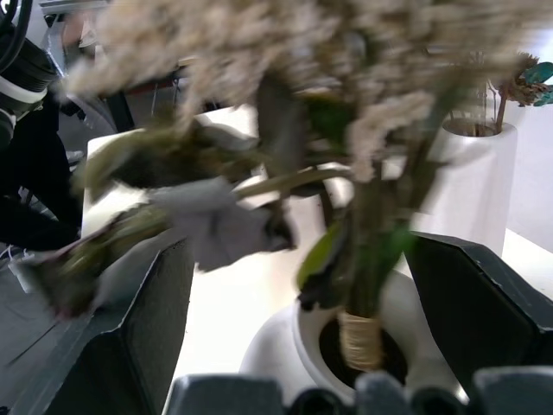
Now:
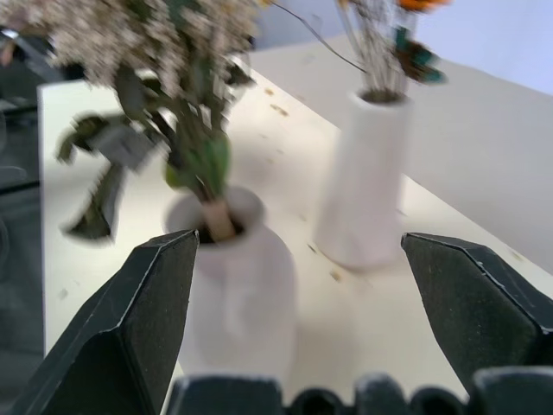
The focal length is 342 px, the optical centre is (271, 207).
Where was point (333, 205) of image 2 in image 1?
hidden
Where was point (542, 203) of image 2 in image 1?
out of view
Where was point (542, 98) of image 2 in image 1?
out of view
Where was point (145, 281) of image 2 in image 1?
on the gripper
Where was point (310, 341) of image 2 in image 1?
out of view
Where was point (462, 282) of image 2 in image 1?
on the gripper
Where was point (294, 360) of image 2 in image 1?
out of view
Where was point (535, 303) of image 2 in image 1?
on the gripper
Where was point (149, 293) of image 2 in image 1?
on the gripper
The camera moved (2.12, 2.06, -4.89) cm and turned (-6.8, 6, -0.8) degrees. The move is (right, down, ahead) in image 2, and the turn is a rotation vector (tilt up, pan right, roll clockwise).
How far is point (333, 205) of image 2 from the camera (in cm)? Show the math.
Same point in image 1: hidden, so can't triangulate
Depth: about 29.3 cm
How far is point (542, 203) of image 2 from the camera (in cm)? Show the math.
Same point in image 1: out of view, so can't triangulate
Depth: about 35.8 cm
